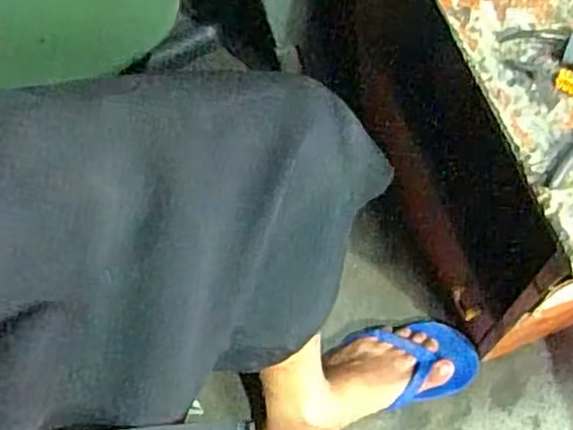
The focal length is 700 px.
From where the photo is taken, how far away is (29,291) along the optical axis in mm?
386

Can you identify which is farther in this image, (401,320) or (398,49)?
(401,320)

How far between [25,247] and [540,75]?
0.355 meters

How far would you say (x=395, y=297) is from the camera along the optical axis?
958mm

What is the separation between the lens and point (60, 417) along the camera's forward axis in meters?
0.373

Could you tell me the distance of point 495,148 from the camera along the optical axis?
33.91 inches

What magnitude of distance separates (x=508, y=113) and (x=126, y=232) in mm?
273

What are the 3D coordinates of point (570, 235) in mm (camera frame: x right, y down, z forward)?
(191, 14, 447)

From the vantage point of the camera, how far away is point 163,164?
1.400 ft

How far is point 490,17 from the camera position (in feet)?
1.692

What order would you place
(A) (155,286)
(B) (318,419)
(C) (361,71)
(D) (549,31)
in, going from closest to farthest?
(A) (155,286), (D) (549,31), (B) (318,419), (C) (361,71)

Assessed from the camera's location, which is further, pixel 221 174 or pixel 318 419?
pixel 318 419

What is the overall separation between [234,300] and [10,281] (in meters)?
0.127

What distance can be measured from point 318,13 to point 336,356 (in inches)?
16.57

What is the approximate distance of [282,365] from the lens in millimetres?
713

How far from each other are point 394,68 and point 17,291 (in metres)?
0.590

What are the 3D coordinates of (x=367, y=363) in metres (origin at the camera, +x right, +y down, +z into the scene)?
(0.103, 0.188, 0.867)

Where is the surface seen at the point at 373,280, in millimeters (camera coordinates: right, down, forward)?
(126, 93, 979)

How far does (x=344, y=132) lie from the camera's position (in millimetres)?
547

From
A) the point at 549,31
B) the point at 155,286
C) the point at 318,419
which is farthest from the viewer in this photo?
the point at 318,419

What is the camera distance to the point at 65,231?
1.308ft

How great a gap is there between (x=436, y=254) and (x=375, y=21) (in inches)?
12.87

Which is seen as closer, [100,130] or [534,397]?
[100,130]
